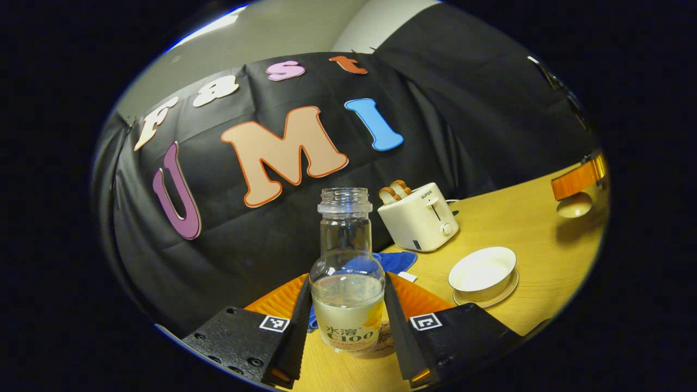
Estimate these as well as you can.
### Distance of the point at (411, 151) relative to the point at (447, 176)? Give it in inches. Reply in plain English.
My estimate is 8.6 inches.

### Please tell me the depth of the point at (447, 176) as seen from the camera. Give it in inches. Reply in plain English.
I'd estimate 26.8 inches.

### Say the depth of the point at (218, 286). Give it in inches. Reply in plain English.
It's roughly 13.8 inches from the lens.

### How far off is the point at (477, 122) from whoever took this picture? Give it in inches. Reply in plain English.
That's 22.0 inches.

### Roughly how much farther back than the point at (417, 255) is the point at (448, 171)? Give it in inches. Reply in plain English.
by 12.0 inches

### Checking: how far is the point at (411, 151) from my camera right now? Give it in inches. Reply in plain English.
The point at (411, 151) sits about 25.0 inches away.

